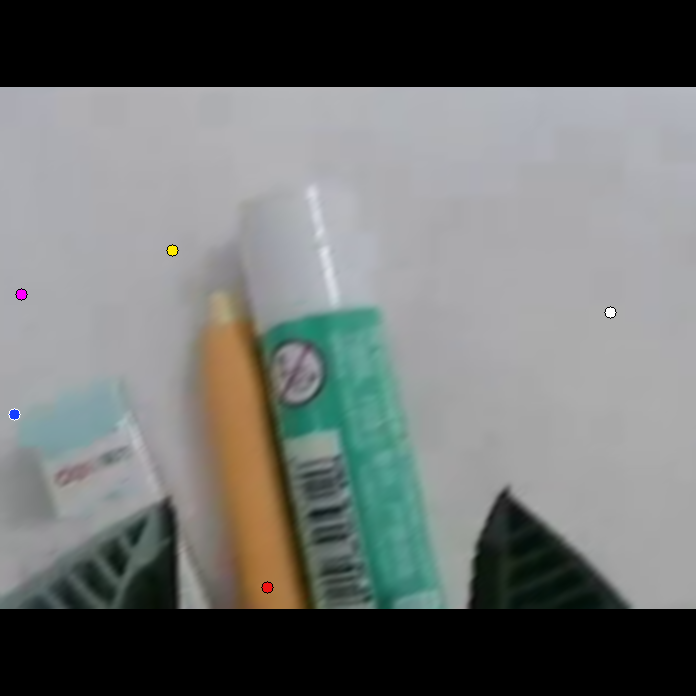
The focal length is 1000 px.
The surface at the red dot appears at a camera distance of 14.8 cm.
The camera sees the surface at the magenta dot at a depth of 16.2 cm.
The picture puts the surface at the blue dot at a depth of 15.9 cm.
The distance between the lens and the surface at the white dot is 16.8 cm.
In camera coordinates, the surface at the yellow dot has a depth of 16.5 cm.
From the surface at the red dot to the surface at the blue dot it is 5.0 cm.
